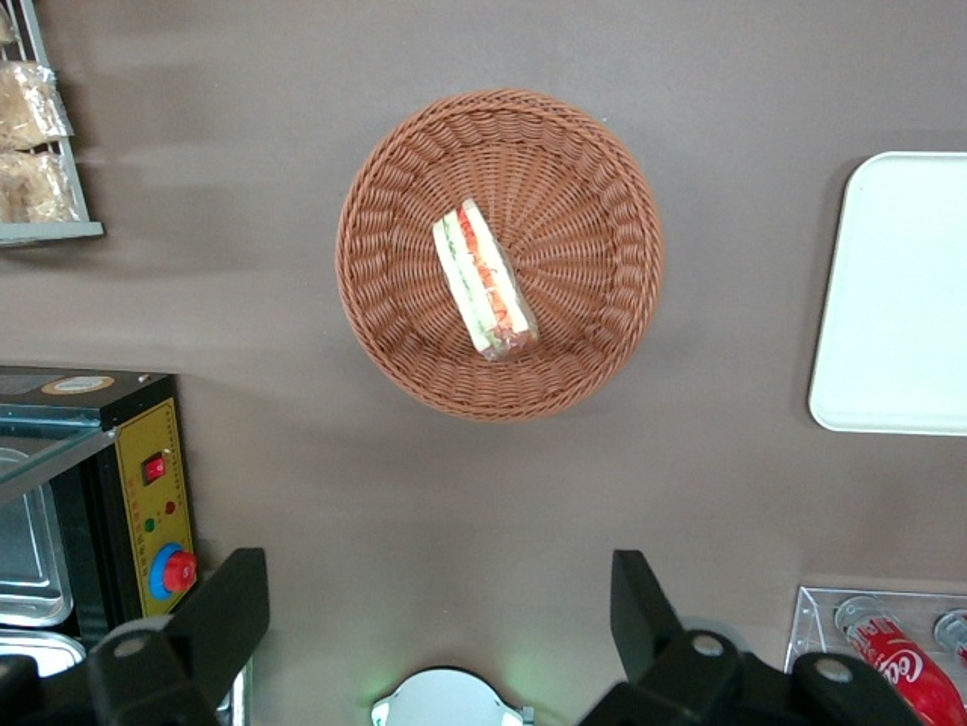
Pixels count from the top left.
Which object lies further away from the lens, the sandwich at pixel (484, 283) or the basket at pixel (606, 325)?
basket
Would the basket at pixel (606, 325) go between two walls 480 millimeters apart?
yes
